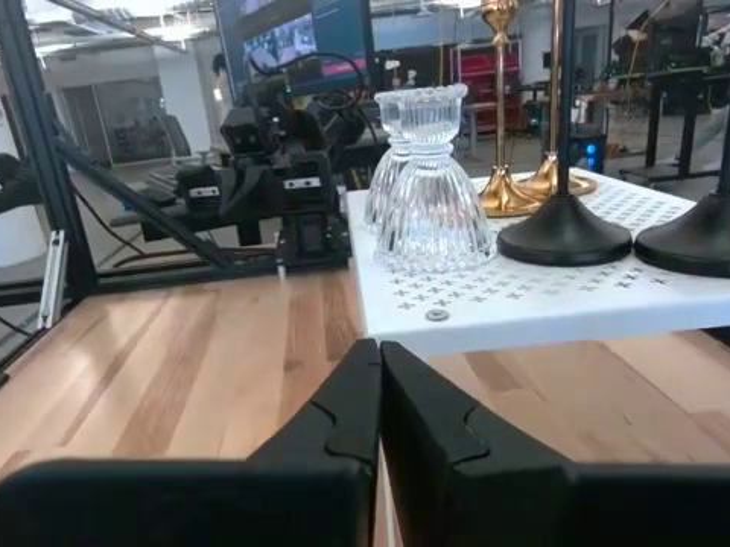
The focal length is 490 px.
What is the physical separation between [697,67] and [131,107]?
466.9 centimetres

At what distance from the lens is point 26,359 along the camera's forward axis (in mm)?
549

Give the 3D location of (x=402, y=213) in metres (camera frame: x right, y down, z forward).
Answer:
(0.021, -0.034, 0.281)

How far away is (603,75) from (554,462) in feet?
18.137

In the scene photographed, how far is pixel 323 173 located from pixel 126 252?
0.462 m

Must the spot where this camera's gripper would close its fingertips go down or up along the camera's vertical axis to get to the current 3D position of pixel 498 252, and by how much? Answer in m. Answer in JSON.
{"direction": "up", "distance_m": 0.031}

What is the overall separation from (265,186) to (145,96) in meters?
4.075

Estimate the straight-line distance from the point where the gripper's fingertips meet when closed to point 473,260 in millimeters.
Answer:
168

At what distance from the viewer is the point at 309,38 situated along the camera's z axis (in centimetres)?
108.6

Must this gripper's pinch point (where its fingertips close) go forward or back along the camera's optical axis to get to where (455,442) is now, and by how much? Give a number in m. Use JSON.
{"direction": "back", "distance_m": 0.046}

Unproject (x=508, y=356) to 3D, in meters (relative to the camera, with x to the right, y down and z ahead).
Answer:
(0.136, 0.079, 0.479)

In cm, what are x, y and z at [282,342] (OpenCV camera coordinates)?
(-9.2, 7.7, 54.1)

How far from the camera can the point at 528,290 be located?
22.7cm

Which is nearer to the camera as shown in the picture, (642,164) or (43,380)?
(43,380)

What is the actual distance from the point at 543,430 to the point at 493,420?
13.42 inches

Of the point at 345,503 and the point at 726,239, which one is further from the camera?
the point at 726,239

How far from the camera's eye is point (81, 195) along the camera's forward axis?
2.432 feet

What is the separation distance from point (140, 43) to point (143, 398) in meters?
4.279

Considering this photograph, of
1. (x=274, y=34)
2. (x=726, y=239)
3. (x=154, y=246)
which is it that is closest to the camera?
(x=726, y=239)

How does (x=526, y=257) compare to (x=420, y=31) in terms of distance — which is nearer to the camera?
(x=526, y=257)

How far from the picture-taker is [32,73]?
637mm

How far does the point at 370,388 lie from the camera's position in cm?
7.9

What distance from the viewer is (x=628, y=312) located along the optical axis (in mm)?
205

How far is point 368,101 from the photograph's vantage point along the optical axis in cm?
98.6

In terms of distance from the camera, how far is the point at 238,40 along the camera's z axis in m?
1.319

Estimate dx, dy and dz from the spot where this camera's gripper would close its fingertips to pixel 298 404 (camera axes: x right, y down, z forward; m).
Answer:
(-0.062, 0.095, 0.319)

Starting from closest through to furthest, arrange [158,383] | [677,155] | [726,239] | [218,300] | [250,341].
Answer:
[726,239] → [158,383] → [250,341] → [218,300] → [677,155]
